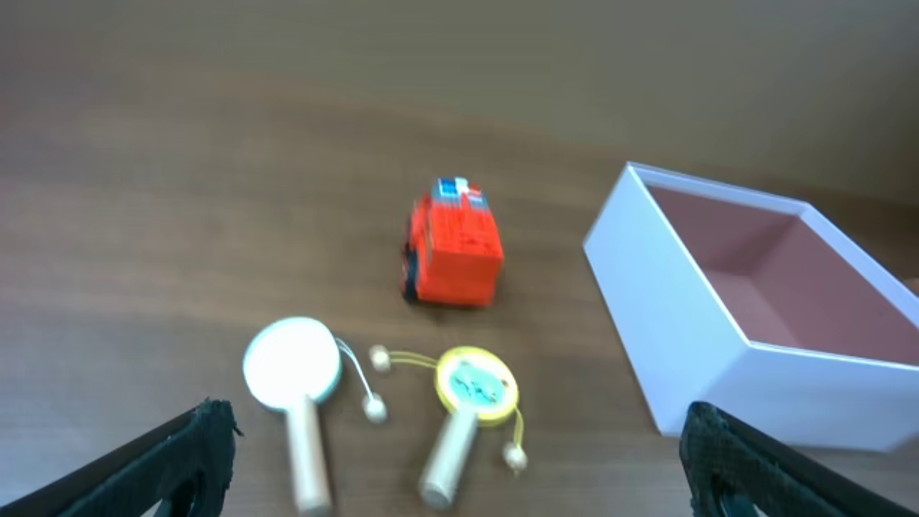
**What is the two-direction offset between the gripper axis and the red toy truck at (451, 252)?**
left by 0.5 cm, then down by 5.0 cm

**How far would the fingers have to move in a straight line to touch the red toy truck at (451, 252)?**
19.5 cm

